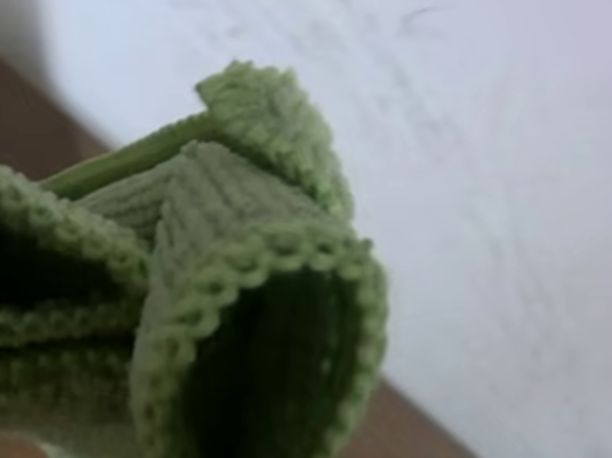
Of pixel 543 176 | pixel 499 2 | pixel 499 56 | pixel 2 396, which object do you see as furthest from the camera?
pixel 543 176

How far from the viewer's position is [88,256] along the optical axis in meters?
0.07

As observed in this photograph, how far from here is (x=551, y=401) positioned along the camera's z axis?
62.0 centimetres

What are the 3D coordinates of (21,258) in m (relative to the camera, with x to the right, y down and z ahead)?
(-0.037, 0.004, 0.070)

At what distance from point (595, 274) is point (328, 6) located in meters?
0.28

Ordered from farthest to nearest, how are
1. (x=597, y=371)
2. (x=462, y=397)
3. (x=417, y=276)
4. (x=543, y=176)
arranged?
(x=462, y=397) > (x=597, y=371) > (x=417, y=276) > (x=543, y=176)

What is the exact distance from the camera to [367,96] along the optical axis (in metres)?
0.31

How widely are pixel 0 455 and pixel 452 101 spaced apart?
0.906ft

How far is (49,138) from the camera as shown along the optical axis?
11.00 inches

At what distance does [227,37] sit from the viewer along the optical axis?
285mm

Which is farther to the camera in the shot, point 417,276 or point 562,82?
point 417,276

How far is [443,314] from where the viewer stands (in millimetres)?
486

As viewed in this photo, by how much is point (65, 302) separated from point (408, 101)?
0.865ft

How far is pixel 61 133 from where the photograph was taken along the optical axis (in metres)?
0.29

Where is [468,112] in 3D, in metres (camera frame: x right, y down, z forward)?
(0.084, -0.061, 0.311)

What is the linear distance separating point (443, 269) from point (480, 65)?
183 millimetres

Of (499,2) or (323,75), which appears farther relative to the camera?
(323,75)

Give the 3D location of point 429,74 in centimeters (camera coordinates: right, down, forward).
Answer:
(6.0, -7.7, 29.3)

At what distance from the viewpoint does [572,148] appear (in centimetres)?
32.4

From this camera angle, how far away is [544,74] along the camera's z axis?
287 mm

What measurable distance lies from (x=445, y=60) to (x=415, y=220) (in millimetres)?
129

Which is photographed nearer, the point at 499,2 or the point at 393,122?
the point at 499,2

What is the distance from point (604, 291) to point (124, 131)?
0.36 metres
